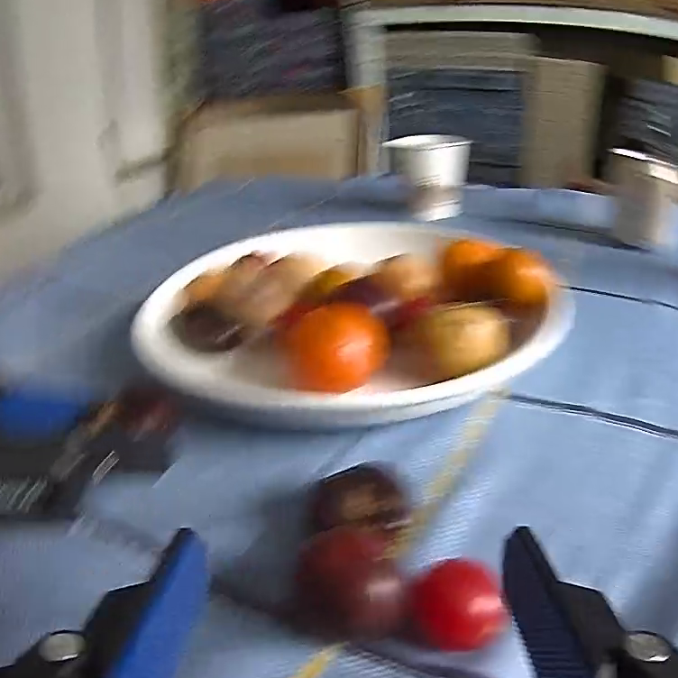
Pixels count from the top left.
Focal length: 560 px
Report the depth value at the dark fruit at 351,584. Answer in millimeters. About 158 millimeters.
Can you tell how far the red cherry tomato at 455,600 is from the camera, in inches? About 6.2 inches.
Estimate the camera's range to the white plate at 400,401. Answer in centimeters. About 22.7 centimeters.
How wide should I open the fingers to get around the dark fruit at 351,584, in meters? About 0.033 meters.
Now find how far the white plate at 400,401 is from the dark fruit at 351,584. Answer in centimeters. About 9.0 centimeters.
